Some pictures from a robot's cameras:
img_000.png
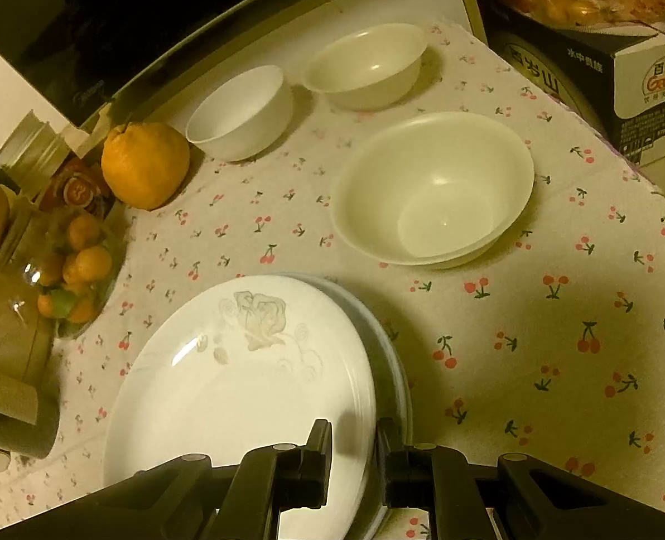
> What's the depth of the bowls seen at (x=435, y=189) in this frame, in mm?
259 mm
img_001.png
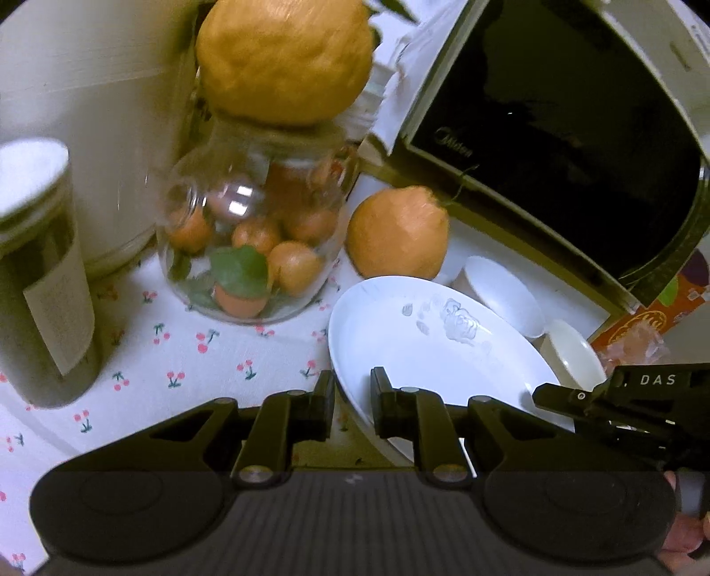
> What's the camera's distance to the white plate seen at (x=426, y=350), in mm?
214 mm
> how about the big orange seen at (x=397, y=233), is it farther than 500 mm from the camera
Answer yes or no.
no
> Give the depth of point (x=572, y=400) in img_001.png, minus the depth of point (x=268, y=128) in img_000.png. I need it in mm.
-197 mm
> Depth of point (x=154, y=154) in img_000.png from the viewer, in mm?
369 mm
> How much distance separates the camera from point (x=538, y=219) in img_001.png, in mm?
293 mm
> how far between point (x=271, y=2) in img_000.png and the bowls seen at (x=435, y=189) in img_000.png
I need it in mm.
295 mm
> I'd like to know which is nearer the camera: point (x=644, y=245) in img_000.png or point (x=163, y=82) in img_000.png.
point (x=644, y=245) in img_000.png
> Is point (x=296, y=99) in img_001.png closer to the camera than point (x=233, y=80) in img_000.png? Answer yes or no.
yes
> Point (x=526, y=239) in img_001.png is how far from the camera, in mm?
366 mm
